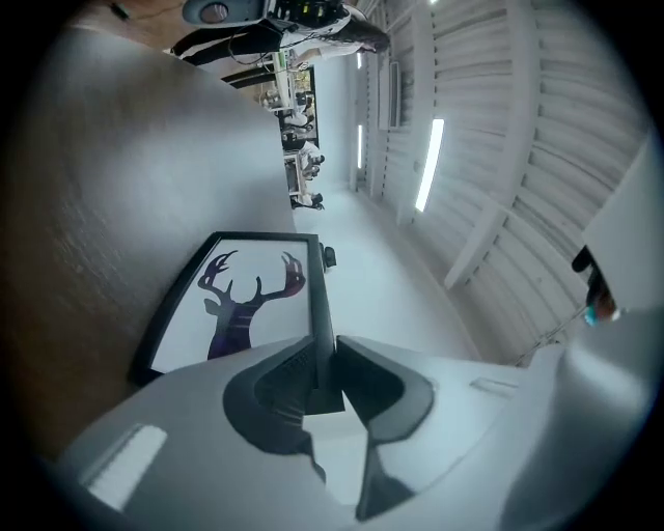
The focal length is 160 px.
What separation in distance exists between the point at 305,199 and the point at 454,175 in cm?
237.7

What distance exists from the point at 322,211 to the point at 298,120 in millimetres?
1978

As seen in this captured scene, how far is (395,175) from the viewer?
116.38 inches

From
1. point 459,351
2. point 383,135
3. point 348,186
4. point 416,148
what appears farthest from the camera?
point 348,186

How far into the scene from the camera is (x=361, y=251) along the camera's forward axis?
2.366 m

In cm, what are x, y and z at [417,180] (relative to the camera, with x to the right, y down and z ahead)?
(145.6, -139.1, 222.4)

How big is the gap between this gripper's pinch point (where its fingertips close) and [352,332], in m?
1.543

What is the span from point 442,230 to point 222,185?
260.8 cm

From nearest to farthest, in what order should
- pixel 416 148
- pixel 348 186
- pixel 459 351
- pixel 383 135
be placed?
pixel 459 351 → pixel 416 148 → pixel 383 135 → pixel 348 186

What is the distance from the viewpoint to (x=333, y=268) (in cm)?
214.4

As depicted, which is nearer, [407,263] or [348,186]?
[407,263]

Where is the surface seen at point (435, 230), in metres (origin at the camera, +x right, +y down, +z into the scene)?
(1.655, -0.534, 2.167)

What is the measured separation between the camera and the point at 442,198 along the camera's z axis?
6.210 feet

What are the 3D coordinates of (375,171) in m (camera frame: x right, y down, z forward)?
(1.086, -2.231, 3.360)

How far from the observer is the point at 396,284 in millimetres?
1886

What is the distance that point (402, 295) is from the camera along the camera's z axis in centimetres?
177.3

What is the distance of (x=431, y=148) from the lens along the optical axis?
4.076 feet

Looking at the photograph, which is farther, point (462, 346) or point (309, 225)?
point (309, 225)

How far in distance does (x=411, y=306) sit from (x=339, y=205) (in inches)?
107.82

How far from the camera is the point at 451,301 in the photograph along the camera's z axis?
5.220 feet

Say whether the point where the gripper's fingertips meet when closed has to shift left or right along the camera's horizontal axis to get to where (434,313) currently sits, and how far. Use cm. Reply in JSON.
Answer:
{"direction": "right", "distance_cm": 118.4}

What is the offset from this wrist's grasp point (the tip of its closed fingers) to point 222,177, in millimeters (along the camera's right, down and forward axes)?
(-189, -201, 106)

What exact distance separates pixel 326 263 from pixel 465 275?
1.777 metres

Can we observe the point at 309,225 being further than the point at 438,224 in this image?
Yes

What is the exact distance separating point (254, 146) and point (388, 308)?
1774 mm

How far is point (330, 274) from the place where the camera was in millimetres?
2070

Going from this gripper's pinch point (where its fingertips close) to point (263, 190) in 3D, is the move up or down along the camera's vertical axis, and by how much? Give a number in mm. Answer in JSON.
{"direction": "up", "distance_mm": 284}
